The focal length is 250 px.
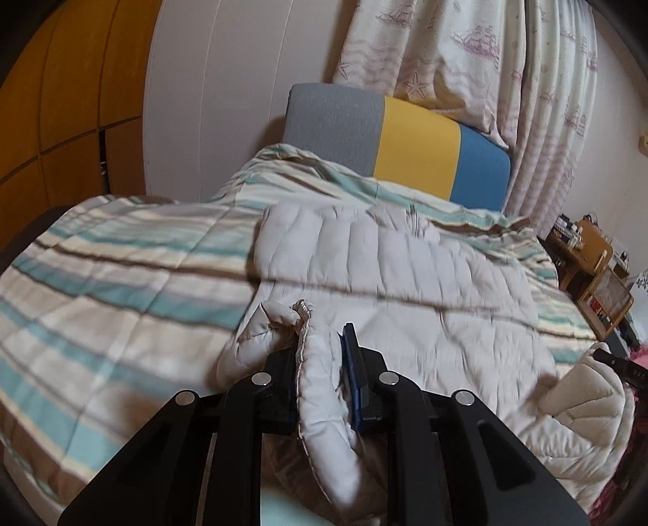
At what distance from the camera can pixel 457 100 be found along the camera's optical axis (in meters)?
0.826

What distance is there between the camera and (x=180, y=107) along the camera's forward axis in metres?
1.008

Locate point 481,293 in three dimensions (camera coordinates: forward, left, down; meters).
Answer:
(0.359, -0.263, 0.039)

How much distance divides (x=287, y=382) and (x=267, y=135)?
4.392 ft

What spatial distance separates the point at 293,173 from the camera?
0.727m

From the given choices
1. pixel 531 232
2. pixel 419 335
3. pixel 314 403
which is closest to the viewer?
pixel 314 403

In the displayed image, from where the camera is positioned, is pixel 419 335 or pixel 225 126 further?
pixel 225 126

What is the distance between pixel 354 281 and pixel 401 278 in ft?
0.225

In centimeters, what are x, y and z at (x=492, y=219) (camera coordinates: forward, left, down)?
(97.4, -79.3, -23.9)

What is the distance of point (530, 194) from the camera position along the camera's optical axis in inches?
41.83

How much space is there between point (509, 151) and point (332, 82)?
3.225 ft

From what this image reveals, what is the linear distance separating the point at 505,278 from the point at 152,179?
1.809 meters

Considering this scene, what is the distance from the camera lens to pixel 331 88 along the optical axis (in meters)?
0.823

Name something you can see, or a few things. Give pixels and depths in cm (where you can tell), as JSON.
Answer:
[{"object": "curtain", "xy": [465, 60]}, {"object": "pale quilted jacket", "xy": [404, 274], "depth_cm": 33.0}, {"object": "striped bedspread", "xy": [101, 263]}]

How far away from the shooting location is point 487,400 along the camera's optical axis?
0.195 meters

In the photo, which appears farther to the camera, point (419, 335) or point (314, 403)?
point (419, 335)

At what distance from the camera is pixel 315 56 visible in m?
0.884

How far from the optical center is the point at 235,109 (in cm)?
105.0
